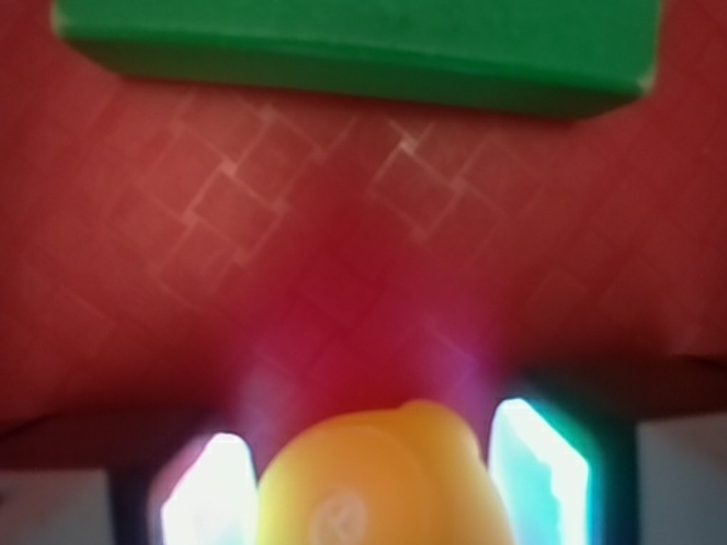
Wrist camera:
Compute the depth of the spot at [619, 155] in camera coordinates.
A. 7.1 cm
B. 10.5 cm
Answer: A.
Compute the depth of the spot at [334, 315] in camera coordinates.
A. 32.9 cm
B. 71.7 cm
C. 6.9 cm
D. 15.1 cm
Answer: C.
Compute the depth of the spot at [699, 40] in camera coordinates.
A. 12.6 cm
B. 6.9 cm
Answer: B.
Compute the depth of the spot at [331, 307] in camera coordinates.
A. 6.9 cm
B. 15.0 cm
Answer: A.
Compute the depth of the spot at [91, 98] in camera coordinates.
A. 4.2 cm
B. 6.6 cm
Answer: B.
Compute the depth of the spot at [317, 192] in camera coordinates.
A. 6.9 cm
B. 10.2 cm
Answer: A.
